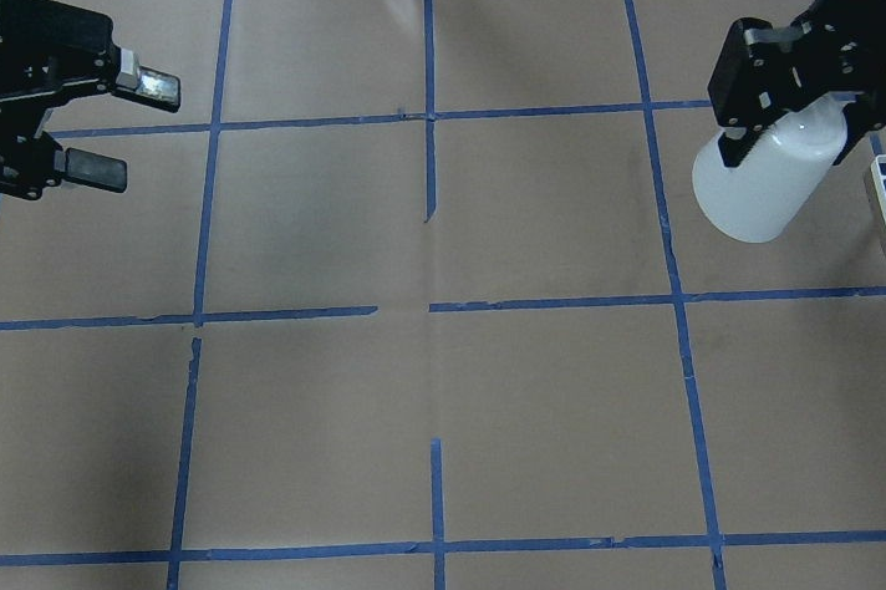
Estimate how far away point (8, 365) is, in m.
0.88
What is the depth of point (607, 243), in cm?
90.3
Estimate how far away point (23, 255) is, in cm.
94.1
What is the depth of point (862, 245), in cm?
88.5
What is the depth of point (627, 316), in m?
0.87
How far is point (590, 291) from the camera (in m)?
0.88
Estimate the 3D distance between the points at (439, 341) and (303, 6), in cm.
47.2
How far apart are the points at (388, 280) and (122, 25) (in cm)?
48.3
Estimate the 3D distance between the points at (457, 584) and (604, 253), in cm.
36.6
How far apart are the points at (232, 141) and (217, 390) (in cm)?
29.9
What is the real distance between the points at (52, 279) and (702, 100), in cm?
73.5
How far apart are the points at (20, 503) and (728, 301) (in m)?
0.71
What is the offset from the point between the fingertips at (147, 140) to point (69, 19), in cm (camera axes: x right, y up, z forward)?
-1.4, 4.4, -8.5
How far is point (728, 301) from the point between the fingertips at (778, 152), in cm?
33.9
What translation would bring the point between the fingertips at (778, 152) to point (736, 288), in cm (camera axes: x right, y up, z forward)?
9.2, -7.3, 32.2
